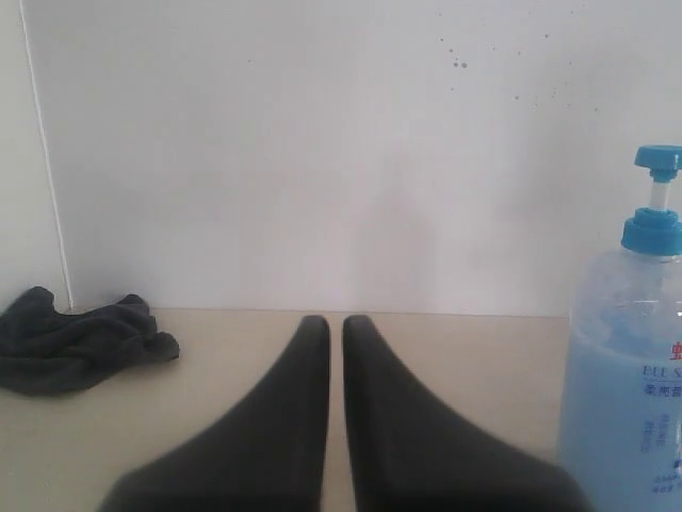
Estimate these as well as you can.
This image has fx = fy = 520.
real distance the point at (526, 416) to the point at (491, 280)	0.223 m
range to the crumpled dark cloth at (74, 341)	0.602 m
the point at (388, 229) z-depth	0.676 m
